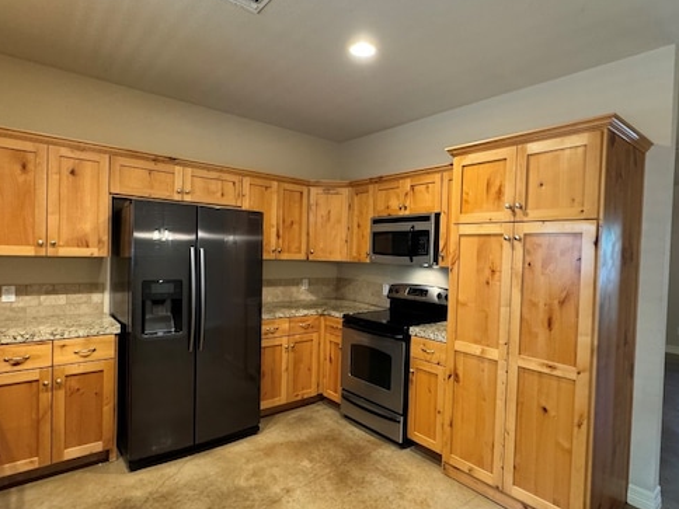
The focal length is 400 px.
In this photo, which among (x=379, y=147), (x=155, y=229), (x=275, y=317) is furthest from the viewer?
(x=379, y=147)

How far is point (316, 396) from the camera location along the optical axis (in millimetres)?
4018

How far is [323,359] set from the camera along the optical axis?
12.9 feet

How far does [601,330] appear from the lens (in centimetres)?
198

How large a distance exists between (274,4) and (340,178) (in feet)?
9.13

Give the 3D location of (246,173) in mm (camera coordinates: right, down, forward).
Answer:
(-838, -742, 3716)

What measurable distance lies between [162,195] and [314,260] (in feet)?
5.14

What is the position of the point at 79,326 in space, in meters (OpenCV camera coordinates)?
(-1.75, 0.49, 2.82)

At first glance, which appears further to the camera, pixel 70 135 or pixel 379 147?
pixel 379 147

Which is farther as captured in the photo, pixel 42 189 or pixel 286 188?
pixel 286 188

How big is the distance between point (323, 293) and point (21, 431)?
2.85 metres

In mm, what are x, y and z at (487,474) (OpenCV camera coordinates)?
(942, 1393, 2404)

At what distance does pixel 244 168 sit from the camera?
3978 mm

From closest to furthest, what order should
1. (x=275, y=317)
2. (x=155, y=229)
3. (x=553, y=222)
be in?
(x=553, y=222) < (x=155, y=229) < (x=275, y=317)

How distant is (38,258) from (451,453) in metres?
3.33

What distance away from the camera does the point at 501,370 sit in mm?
2354

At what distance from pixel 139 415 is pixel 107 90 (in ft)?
8.41

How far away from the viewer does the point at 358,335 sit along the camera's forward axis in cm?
344

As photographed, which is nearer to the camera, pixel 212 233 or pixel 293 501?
pixel 293 501

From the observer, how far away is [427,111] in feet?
12.1

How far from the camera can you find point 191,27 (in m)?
2.47

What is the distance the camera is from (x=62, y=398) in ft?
8.82

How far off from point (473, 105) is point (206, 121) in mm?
2490
